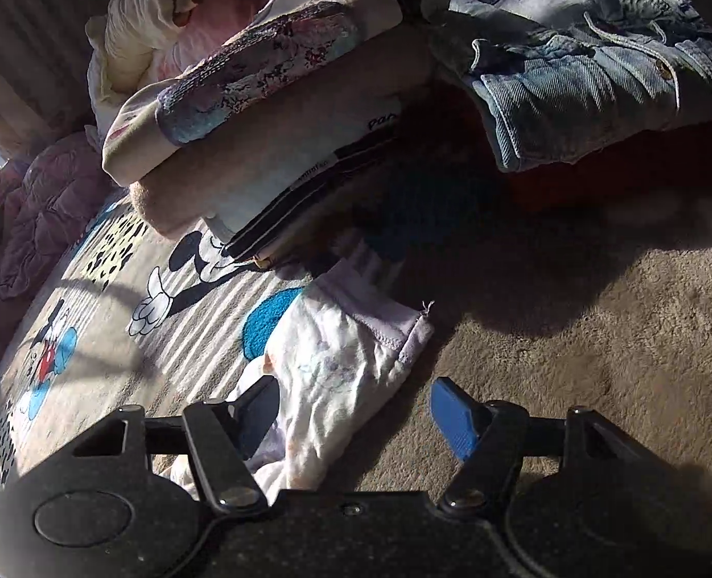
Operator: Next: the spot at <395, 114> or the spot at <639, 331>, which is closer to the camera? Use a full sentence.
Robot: Between the spot at <395, 114> and the spot at <639, 331>, the one closer to the camera is the spot at <639, 331>.
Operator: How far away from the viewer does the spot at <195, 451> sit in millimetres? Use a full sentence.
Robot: Seen from the camera, the spot at <195, 451> lies at a depth of 72mm.
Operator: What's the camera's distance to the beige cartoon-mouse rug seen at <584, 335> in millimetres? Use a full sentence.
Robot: The beige cartoon-mouse rug seen at <584, 335> has a depth from the camera of 167mm.
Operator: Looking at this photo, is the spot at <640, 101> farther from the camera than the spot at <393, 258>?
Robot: no
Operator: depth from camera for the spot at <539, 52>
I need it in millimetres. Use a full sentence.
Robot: In this image, the depth of the spot at <539, 52> is roughly 169mm.
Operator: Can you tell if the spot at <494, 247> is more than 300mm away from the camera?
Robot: no
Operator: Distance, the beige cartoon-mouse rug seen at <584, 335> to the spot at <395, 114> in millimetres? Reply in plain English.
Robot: Straight-line distance, the beige cartoon-mouse rug seen at <584, 335> to the spot at <395, 114>: 215mm.
